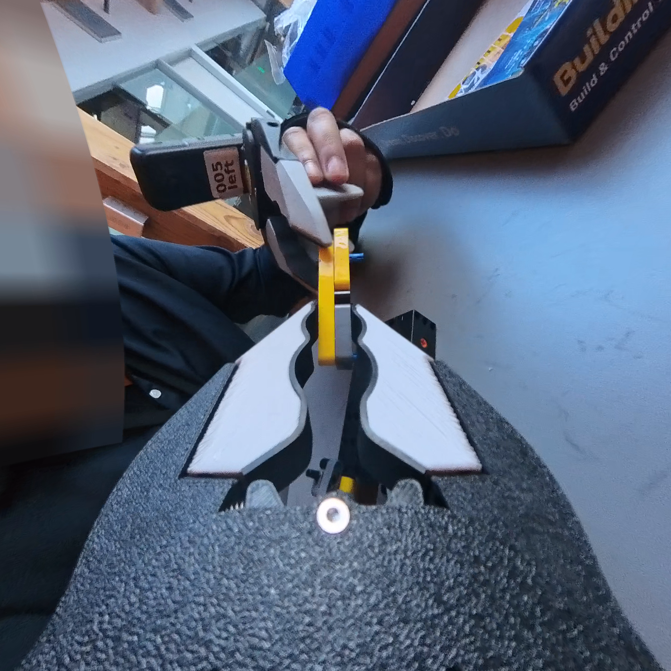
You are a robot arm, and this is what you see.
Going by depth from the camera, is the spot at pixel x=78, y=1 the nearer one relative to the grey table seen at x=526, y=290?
No.
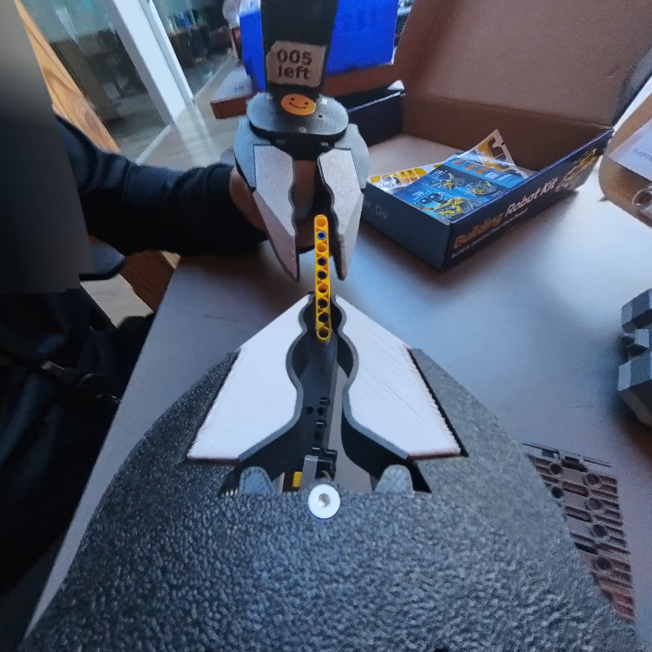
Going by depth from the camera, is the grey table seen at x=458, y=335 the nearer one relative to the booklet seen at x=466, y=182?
Yes.
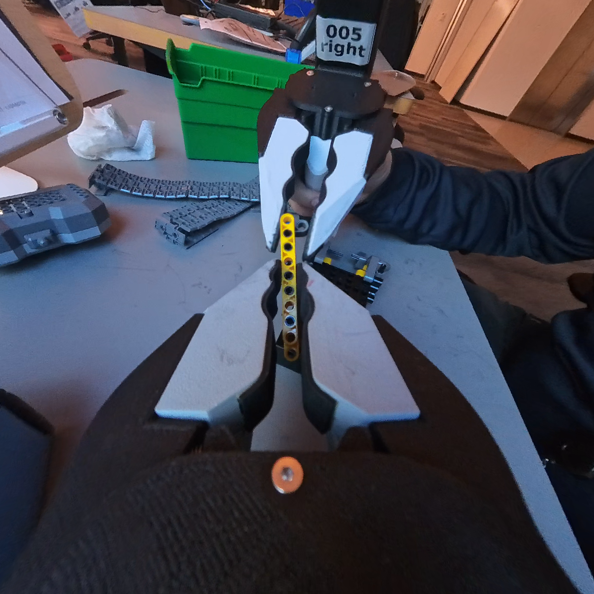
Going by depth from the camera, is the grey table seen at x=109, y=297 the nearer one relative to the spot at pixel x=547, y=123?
Yes.
